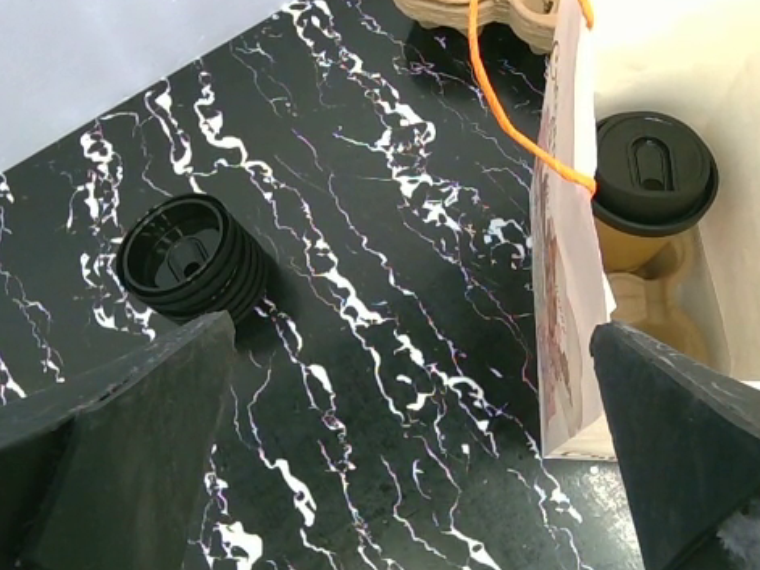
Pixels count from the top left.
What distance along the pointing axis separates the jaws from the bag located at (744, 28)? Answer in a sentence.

Projected onto the approach axis, the distance from the fingertips to the bag comes to 21.9 centimeters.

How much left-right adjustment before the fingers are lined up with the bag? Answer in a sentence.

The left-right offset of the bag with respect to the end effector is 16.9 centimeters to the right.

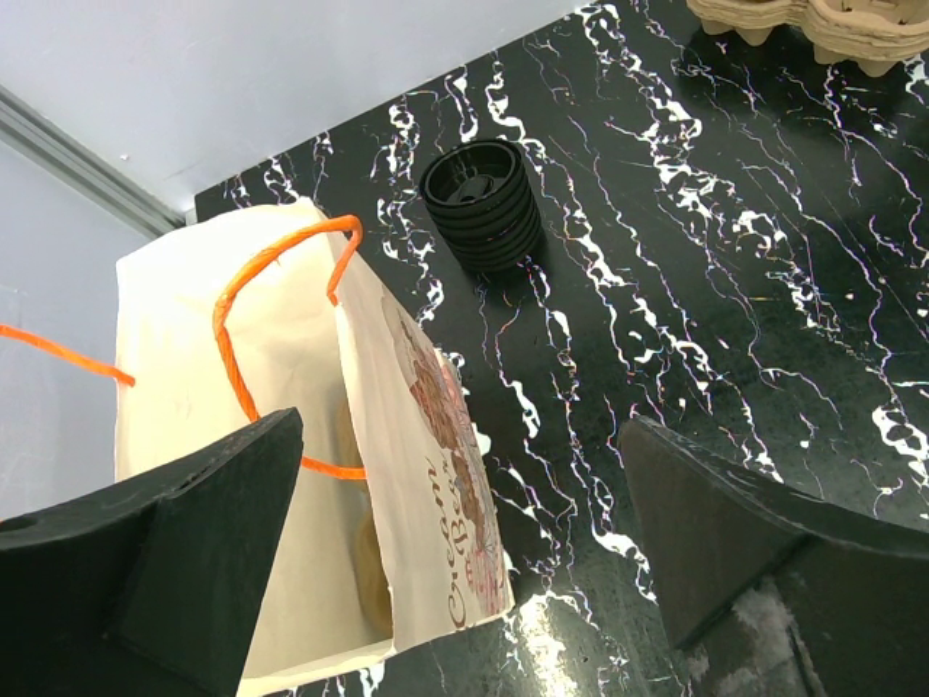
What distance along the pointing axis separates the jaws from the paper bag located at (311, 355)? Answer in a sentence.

Projected onto the approach axis, the distance from the fingertips to the paper bag comes to 19.6 centimeters.

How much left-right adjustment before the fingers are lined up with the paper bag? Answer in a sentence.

The left-right offset of the paper bag with respect to the end effector is 11.7 centimeters to the left.

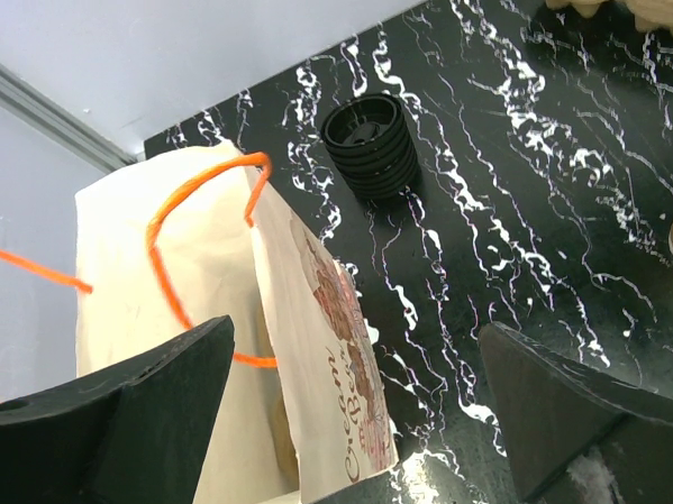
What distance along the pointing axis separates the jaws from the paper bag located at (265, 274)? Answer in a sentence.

Projected onto the approach axis, the distance from the fingertips to the paper bag comes to 5.9 centimeters.

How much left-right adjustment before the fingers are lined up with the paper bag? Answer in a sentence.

The left-right offset of the paper bag with respect to the end effector is 4.6 centimeters to the left.

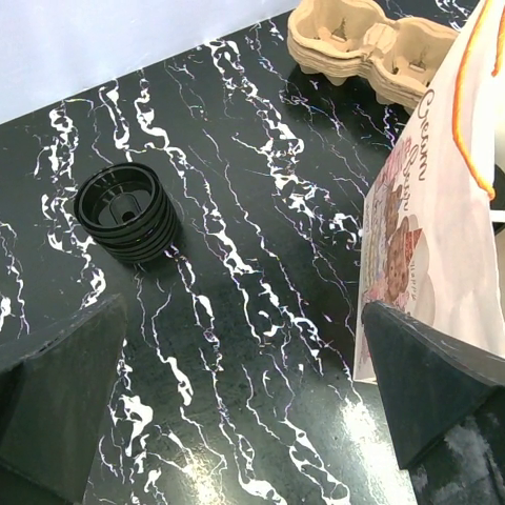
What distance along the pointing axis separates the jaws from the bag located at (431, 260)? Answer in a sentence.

Projected onto the approach axis, the distance from the fingertips to the bag located at (431, 260) comes to 7.3 centimeters.

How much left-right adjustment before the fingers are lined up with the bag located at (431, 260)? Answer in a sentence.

The left-right offset of the bag located at (431, 260) with respect to the end effector is 10.7 centimeters to the right.

